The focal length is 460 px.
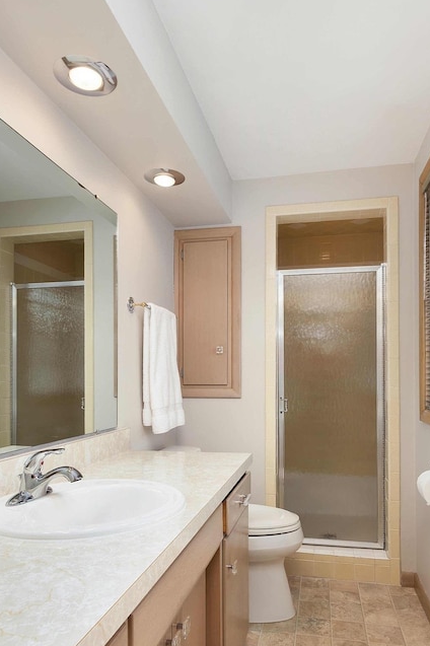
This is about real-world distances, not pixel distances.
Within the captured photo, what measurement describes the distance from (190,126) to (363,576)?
8.07 ft

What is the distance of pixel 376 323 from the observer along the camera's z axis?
2741 mm

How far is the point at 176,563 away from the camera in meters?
0.93

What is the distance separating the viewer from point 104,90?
153 cm

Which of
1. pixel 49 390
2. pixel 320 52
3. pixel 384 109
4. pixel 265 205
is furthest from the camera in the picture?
pixel 265 205

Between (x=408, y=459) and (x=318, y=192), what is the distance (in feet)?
5.40

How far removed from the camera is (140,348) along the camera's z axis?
2.22 m

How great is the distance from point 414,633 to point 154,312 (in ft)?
6.24

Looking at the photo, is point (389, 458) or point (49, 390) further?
point (389, 458)

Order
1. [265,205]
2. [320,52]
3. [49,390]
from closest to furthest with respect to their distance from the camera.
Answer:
[49,390], [320,52], [265,205]

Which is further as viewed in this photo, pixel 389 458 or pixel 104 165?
pixel 389 458

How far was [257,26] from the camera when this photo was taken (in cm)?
172

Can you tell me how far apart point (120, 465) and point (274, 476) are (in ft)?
4.27

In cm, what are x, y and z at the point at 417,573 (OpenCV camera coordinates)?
(112, 138, 235)

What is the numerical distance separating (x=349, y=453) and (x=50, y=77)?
2.36 m

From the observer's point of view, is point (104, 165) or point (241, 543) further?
point (104, 165)

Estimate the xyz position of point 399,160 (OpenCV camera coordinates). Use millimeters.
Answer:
(1036, -893, 2680)

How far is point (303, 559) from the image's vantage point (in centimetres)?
251

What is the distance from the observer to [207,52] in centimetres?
184

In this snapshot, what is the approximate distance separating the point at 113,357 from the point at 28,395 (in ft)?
1.82

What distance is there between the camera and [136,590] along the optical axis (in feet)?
2.24

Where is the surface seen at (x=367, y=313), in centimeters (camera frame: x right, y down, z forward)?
(92, -4, 277)

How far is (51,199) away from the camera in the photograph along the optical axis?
1606 millimetres
